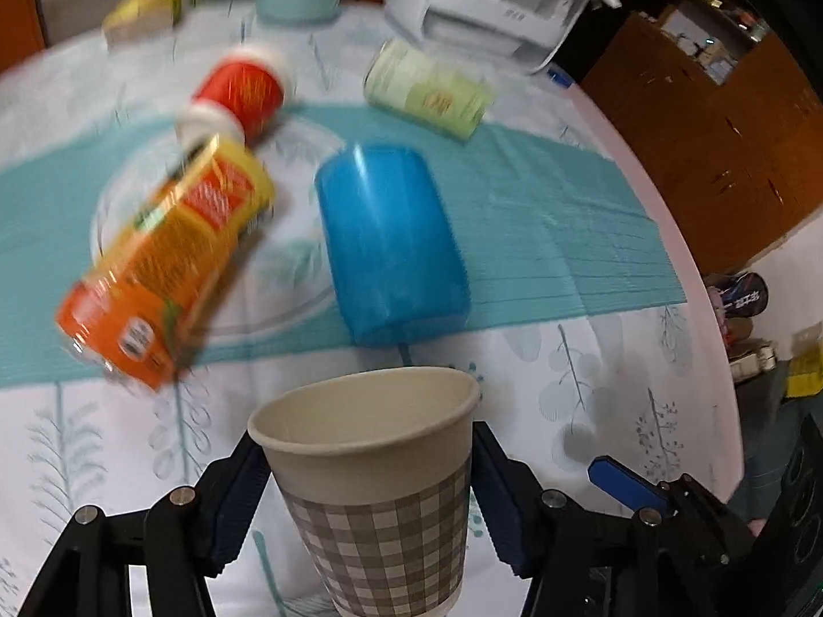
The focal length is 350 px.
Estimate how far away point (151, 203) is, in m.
0.134
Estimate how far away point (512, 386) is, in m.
0.207
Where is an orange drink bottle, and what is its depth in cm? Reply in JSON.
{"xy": [166, 265], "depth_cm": 13.0}
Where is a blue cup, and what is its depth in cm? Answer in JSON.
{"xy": [395, 248], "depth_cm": 15.6}
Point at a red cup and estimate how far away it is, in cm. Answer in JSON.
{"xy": [240, 93], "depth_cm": 17.9}
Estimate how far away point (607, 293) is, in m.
0.260
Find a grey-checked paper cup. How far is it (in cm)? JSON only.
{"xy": [384, 506], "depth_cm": 8.0}
